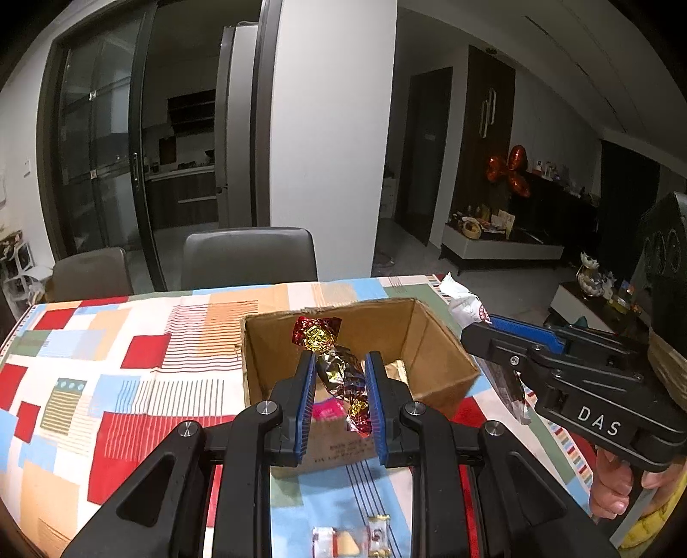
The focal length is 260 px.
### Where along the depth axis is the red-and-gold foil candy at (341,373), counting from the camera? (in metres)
about 0.119 metres

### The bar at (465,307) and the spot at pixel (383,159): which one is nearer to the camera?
the bar at (465,307)

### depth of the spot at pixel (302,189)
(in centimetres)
about 125.6 centimetres

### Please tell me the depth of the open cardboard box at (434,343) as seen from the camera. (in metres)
about 0.326 metres

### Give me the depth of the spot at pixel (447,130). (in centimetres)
about 217.9 centimetres

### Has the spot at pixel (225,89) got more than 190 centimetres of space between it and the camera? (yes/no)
no

